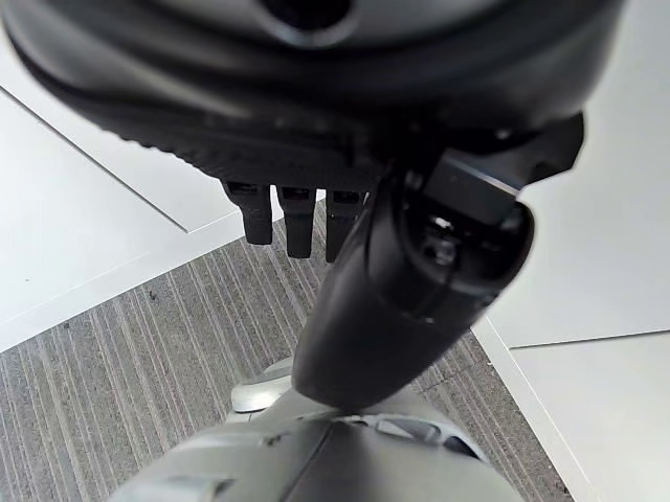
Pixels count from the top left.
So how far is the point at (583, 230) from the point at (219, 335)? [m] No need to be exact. That's roughly 0.61 meters.
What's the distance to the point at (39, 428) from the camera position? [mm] Roughly 602 millimeters.
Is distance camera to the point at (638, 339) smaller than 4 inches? No
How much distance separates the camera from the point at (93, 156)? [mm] Roughly 365 millimeters.
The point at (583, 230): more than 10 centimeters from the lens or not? Yes
